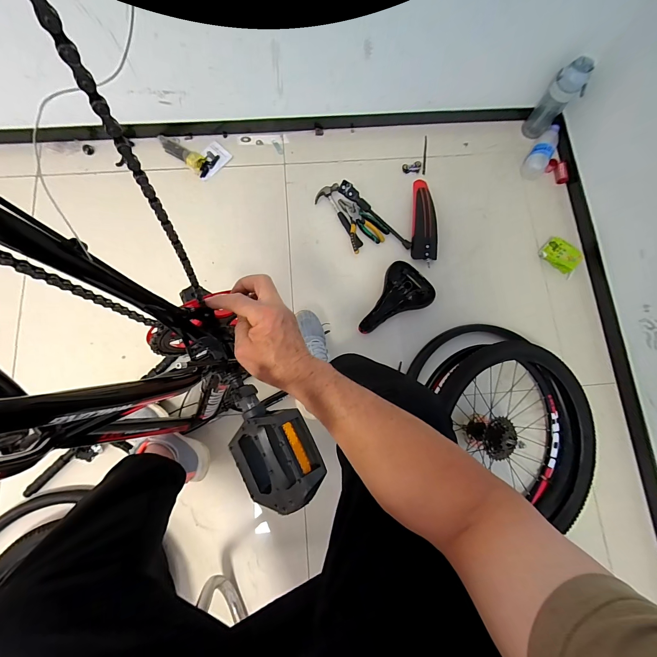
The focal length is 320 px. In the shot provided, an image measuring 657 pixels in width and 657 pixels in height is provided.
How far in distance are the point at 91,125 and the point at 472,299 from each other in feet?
4.444

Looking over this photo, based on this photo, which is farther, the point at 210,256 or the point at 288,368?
the point at 210,256

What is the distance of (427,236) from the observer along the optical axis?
943 mm

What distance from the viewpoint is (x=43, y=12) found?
0.129m

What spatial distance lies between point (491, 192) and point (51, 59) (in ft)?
4.067

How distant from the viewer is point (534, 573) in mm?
216

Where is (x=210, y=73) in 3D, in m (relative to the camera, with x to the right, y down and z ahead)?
(-0.325, -0.705, 0.874)

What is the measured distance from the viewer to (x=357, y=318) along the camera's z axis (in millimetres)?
924

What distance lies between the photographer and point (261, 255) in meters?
0.969

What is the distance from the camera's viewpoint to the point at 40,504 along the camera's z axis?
84.0 centimetres

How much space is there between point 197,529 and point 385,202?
3.551 feet

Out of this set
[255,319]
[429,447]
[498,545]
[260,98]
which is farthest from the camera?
[260,98]

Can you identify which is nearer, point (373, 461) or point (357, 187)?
point (373, 461)

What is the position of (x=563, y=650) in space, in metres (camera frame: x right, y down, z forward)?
(0.132, 0.180, 0.177)

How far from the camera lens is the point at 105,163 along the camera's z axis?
1012 millimetres

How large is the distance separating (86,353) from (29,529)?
1.562 feet

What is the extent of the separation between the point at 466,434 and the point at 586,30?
1.005 m

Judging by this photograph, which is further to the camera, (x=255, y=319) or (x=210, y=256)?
(x=210, y=256)

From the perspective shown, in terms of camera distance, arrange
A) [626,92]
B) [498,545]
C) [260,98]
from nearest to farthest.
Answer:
[498,545]
[626,92]
[260,98]

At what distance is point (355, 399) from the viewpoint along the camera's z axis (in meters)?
0.344

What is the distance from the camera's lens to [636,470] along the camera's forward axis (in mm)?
843

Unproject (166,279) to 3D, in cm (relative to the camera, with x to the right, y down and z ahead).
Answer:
(-47.9, -14.4, 93.4)

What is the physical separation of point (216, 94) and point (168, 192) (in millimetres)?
319
